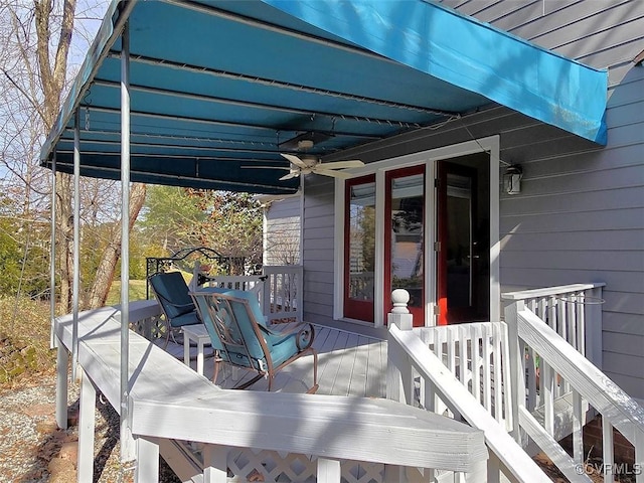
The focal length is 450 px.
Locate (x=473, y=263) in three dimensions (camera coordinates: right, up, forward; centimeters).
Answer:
(190, -27, 570)

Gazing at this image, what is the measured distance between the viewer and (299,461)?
262 cm

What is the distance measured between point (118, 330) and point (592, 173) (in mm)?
4022

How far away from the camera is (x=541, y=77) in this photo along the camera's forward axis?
2996 millimetres

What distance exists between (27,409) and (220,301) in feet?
10.3

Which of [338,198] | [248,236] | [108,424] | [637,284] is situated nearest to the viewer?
[637,284]

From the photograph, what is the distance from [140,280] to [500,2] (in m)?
11.4

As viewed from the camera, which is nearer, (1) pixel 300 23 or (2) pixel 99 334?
(1) pixel 300 23

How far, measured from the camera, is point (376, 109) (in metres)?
4.15

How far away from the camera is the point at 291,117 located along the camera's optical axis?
4355mm

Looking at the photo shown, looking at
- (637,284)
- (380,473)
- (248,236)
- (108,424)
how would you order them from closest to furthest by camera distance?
(380,473) → (637,284) → (108,424) → (248,236)

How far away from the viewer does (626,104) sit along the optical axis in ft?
11.2

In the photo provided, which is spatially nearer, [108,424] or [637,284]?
[637,284]

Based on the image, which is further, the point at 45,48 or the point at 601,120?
the point at 45,48

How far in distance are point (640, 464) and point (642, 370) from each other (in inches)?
60.5

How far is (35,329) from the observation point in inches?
242

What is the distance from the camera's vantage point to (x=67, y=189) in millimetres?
7082

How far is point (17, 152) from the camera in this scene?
24.5 ft

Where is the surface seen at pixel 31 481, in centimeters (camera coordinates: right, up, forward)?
(-219, -181, 343)

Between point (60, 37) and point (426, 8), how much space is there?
7217mm

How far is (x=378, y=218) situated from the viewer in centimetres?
570

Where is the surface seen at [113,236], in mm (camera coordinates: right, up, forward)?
(-3806, 83, 8266)

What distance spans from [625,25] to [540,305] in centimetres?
233
